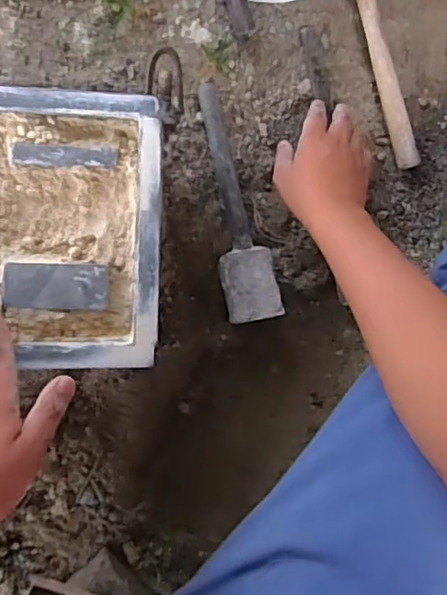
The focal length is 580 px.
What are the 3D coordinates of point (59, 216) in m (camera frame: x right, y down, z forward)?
(-0.148, -0.075, 0.523)

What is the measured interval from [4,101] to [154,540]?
476 millimetres

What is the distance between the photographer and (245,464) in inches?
27.01

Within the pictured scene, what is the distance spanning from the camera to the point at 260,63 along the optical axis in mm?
652

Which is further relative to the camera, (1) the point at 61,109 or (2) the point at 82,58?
(2) the point at 82,58

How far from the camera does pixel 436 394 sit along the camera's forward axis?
404 mm

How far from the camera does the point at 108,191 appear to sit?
522mm

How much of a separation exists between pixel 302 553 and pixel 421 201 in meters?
0.421

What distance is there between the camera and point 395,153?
26.53 inches

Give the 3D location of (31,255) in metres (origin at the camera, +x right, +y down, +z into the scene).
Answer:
(-0.168, -0.039, 0.517)

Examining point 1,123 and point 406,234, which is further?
point 406,234

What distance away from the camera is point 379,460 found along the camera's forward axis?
454 millimetres

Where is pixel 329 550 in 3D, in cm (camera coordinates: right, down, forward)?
(7.6, 17.6, 44.3)

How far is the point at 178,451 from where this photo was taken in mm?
671

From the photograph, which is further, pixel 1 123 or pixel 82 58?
pixel 82 58

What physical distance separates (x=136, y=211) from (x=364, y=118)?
331 millimetres

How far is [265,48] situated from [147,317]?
355 mm

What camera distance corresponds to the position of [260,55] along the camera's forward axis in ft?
2.137

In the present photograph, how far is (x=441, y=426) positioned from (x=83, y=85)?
48.7 centimetres

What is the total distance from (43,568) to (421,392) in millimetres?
448

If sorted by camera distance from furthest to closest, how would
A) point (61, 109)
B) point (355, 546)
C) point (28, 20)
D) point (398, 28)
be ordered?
point (398, 28) > point (28, 20) > point (61, 109) > point (355, 546)

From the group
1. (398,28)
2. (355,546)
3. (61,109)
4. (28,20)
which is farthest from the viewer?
(398,28)

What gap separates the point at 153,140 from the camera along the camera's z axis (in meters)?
0.510
